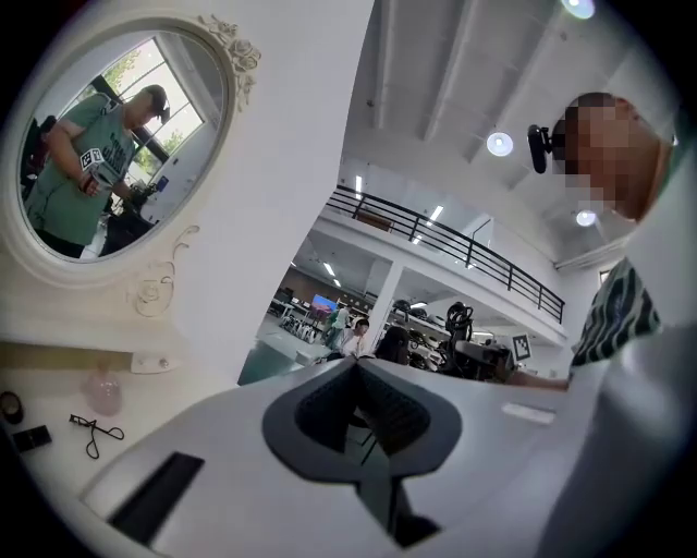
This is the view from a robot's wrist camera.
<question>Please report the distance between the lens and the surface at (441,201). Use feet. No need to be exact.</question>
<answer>Approx. 15 feet.</answer>
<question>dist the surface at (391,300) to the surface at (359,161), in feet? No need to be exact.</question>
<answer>Approx. 15 feet.</answer>
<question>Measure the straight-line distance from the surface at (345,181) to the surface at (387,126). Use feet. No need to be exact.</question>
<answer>Approx. 8 feet.</answer>
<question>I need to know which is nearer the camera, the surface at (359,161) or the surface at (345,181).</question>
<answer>The surface at (359,161).</answer>
